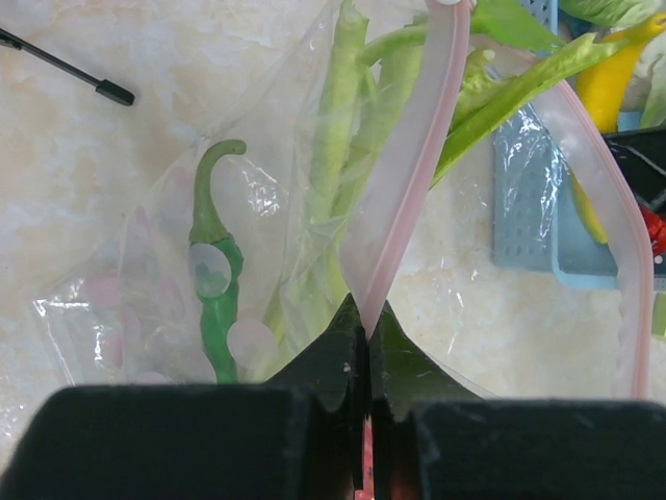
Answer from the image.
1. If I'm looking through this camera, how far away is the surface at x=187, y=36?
Looks like 33.5 cm.
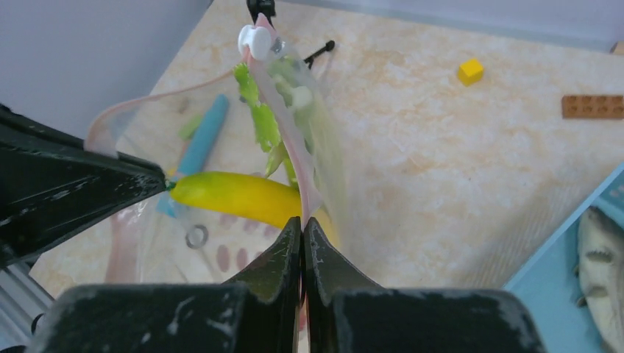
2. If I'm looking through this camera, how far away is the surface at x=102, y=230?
Looks like 57.6 cm.
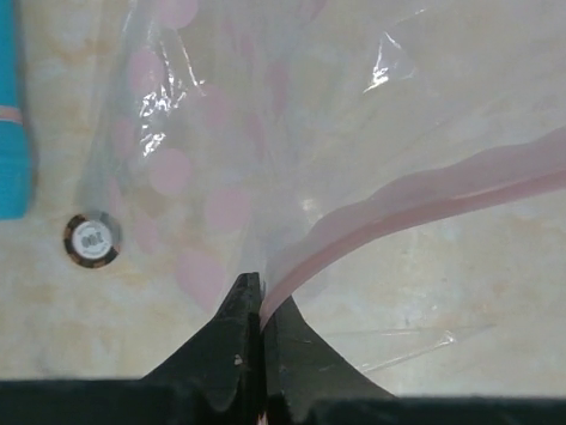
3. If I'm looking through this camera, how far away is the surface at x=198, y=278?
Looks like 36.1 cm.
